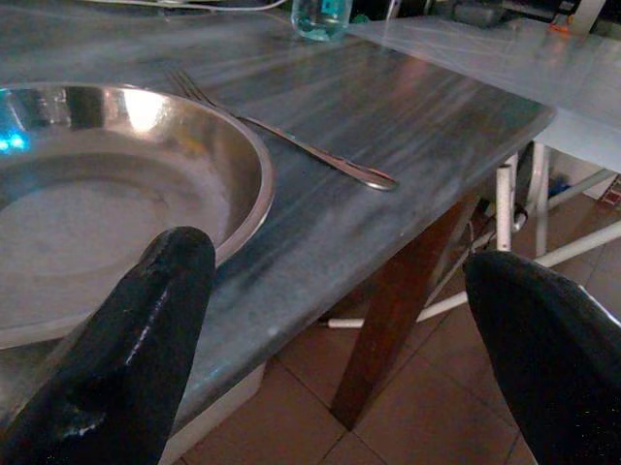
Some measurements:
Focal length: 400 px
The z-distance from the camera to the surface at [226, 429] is 78 cm.
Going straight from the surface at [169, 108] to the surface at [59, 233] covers 8 cm.
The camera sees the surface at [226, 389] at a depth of 13 cm.
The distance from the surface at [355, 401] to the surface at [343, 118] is 62 cm.
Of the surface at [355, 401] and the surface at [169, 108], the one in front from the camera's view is the surface at [169, 108].
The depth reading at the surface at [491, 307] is 9 cm.
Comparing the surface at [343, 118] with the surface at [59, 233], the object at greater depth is the surface at [343, 118].
